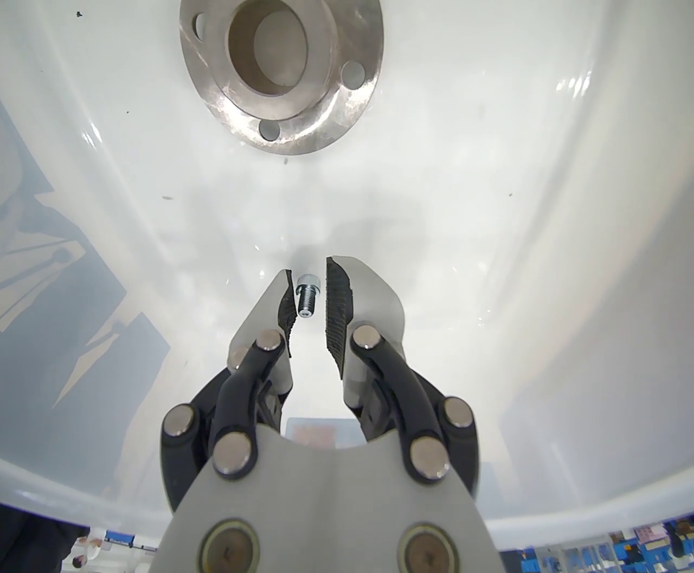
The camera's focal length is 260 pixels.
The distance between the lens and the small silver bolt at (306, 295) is 12.7 centimetres.
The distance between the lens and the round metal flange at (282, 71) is 7.6 centimetres.
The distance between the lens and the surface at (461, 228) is 11.3 centimetres.
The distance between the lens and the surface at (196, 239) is 12.2 centimetres.
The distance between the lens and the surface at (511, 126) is 8.5 centimetres.
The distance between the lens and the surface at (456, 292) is 13.9 centimetres.
